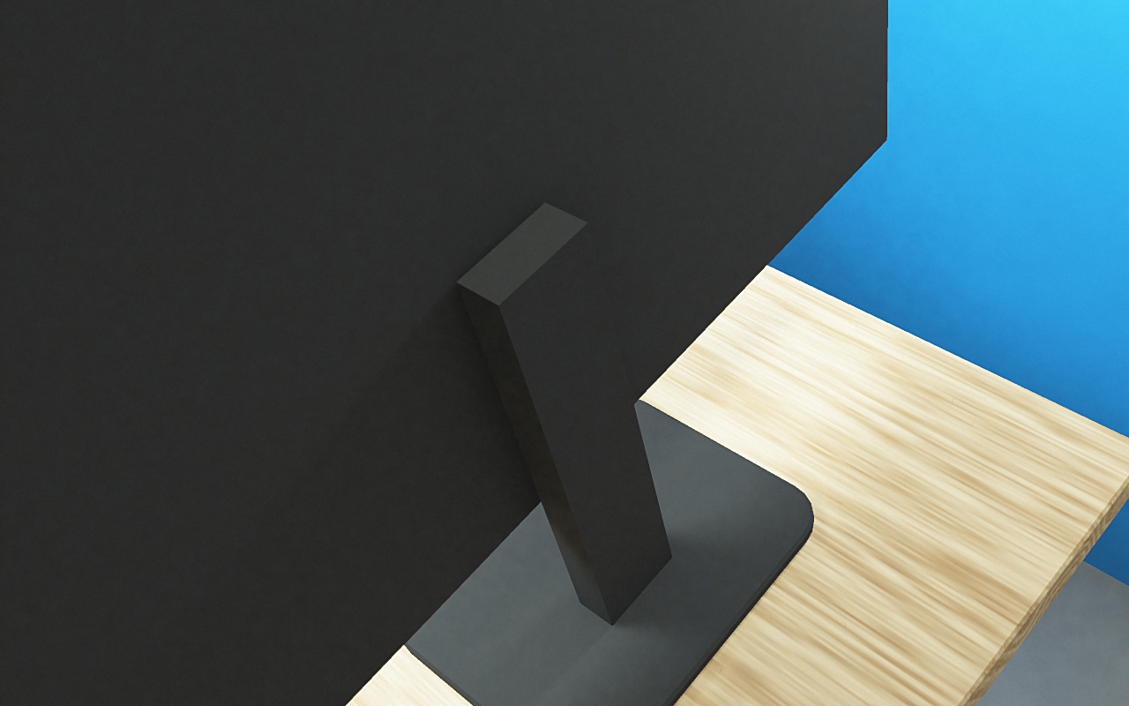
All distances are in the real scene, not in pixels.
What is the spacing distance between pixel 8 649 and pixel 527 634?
33.2 centimetres

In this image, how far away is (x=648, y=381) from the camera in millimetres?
630

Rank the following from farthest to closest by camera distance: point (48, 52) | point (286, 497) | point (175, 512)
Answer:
point (286, 497)
point (175, 512)
point (48, 52)

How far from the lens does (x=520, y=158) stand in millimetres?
476

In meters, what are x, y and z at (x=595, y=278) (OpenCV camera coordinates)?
(0.014, -0.032, 0.505)

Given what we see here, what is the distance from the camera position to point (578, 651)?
655 mm

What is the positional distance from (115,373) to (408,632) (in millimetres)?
236

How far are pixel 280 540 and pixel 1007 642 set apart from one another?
15.44 inches

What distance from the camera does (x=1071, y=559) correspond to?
0.644m

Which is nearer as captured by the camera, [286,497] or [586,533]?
[286,497]

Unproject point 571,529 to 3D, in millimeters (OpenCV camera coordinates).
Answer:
(4, 90, 591)

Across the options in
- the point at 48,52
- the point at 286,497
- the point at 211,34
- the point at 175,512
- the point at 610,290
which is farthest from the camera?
the point at 610,290

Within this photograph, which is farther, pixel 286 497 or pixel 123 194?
pixel 286 497

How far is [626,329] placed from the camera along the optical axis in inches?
23.28

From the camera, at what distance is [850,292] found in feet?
4.508

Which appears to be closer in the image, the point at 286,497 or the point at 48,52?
the point at 48,52

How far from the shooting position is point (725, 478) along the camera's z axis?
71.1 centimetres

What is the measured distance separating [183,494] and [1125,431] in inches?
41.72

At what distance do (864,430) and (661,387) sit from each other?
137mm

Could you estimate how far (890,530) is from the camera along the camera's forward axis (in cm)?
67.6

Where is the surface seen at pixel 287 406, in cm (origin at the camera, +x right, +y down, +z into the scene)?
(-10.4, 2.0, 43.6)

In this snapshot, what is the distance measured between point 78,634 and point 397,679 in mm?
295

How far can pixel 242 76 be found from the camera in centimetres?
36.3
